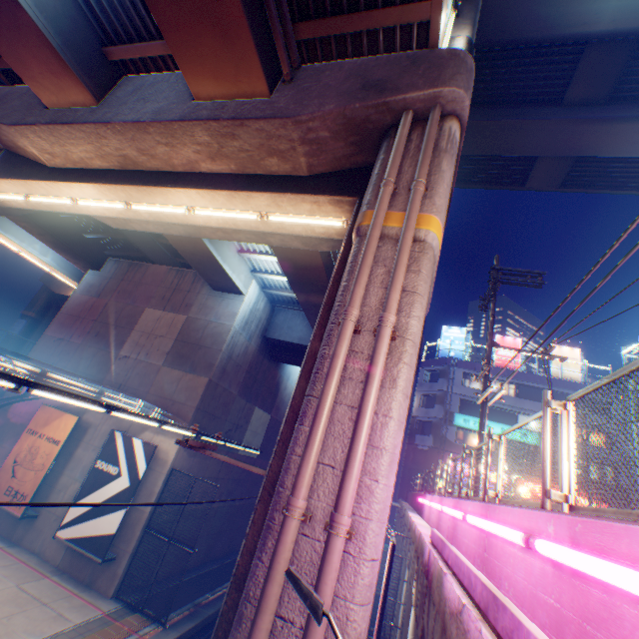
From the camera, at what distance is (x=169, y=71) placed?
9156 millimetres

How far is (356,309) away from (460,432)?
112 ft

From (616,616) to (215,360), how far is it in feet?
53.3

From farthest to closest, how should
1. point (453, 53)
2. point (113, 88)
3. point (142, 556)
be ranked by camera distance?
point (142, 556) > point (113, 88) > point (453, 53)

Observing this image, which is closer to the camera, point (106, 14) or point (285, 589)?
point (285, 589)

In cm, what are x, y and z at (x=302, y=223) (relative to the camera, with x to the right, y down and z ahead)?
(-47, -261, 865)

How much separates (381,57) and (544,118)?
20.1 meters

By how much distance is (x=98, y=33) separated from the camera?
28.4 feet

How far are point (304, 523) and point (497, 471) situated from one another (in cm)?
377

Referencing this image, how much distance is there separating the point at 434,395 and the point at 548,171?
23.6 metres

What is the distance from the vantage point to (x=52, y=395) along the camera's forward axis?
24.7 ft

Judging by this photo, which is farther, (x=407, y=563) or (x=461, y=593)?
(x=407, y=563)

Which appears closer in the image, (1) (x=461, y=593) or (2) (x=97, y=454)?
(1) (x=461, y=593)

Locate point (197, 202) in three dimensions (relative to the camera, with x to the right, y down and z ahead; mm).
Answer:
(-3514, -3371, 9180)

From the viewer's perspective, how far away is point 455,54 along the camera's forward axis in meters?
6.63

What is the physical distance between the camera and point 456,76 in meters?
6.32

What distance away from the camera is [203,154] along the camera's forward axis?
27.3 ft

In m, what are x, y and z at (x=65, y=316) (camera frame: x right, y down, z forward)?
(-15.92, -0.22, 20.02)

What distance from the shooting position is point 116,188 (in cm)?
973

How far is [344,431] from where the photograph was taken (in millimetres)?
4246

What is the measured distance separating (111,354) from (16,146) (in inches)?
415

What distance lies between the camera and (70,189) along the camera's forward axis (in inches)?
415

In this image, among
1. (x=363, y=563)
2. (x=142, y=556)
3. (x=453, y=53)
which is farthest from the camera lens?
(x=142, y=556)
